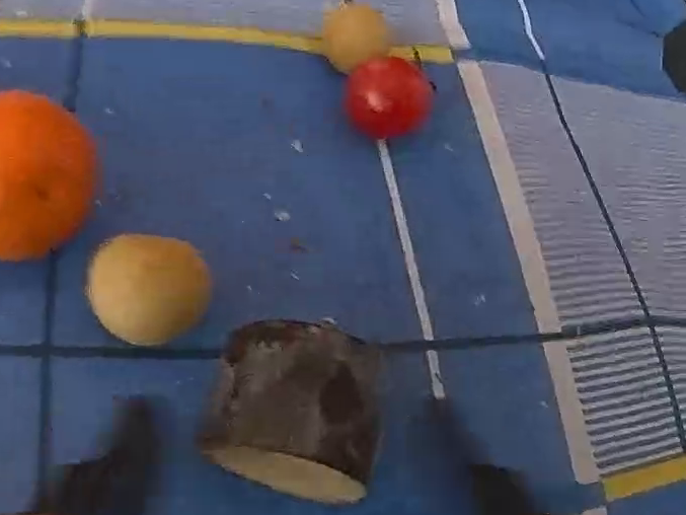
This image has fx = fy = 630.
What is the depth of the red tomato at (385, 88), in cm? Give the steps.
True size ~ 2.4 cm
Endpoints: (376, 59), (401, 134)
Size in pixels = sqrt((401 - 376)**2 + (134 - 59)**2) = 79 px
Depth = focal length * true size / size in pixels = 630 * 2.4 / 79 = 19.1 cm
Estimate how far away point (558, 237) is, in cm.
18.5
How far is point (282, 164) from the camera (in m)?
0.178
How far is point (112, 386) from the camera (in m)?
0.137
